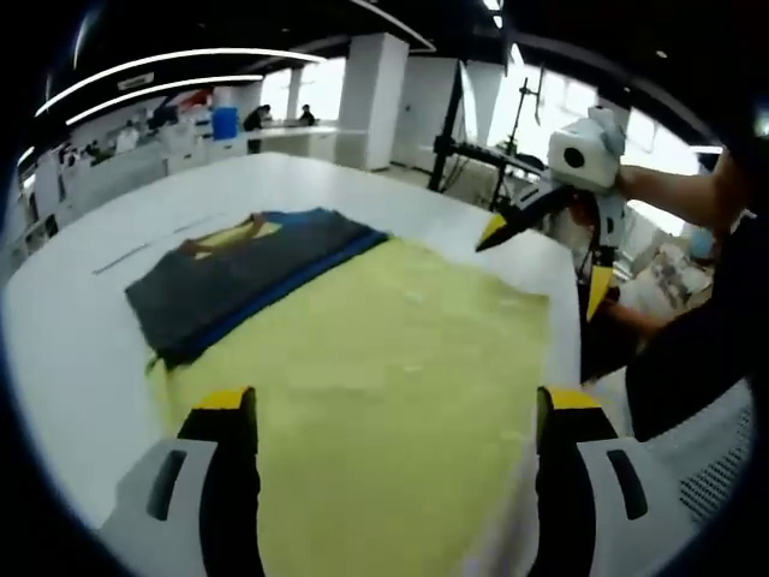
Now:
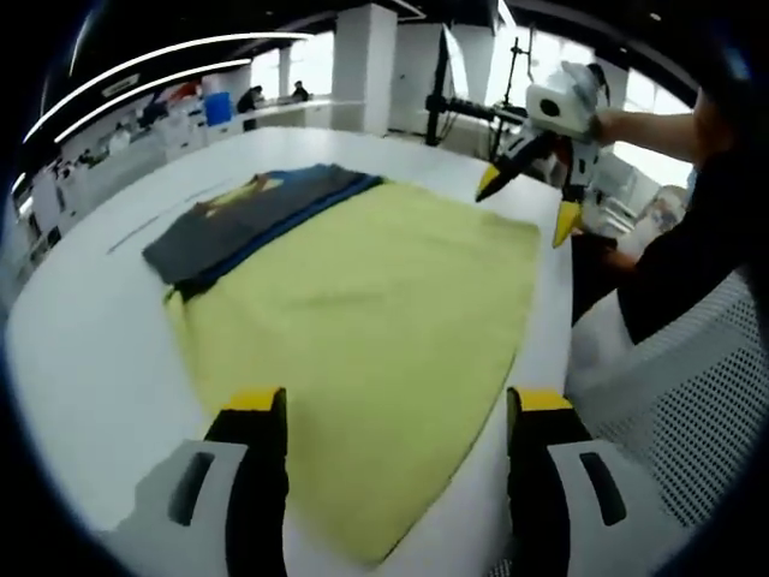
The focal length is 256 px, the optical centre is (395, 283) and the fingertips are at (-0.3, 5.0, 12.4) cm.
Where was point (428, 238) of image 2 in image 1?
[437, 317]
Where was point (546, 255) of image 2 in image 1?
[560, 334]
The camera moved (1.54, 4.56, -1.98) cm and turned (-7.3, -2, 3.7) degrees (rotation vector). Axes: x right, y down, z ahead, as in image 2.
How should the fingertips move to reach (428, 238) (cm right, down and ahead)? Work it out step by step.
In image 1: (437, 317)
Lens distortion: small
With the camera's turn undone = (437, 317) rotated by (7.3, 2, -3.7) degrees = (447, 281)
Shift in y = 281 - 238 = 43 px
Pixels from centre = 281 - 283 = -2 px
Depth = (focal length * move down - pixels from centre * move ahead) / shift = (256 * 4.56 - (-2) * (-1.98)) / 43 = (1167.36 - 3.96) / 43 = 1163.4 / 43 = 27.1 cm
Right of the camera ≈ 3.6 cm
Down from the camera ≈ -4.9 cm
Offset = (right, down, depth) - fingertips = (3.6, -4.9, 27.1) - (-0.3, 5.0, 12.4) = (3.9, -9.9, 14.7) cm
Is that point where the fingertips would close? no
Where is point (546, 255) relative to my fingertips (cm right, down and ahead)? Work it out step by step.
In image 1: (560, 334)
Lens distortion: too large to triangulate
Depth by eye ≈ 26.6 cm
Right of the camera ≈ 18.0 cm
Down from the camera ≈ -3.4 cm
Offset = (right, down, depth) - fingertips = (18.0, -3.4, 26.6) - (-0.3, 5.0, 12.4) = (18.3, -8.4, 14.2) cm
Is that point where the fingertips would close? no
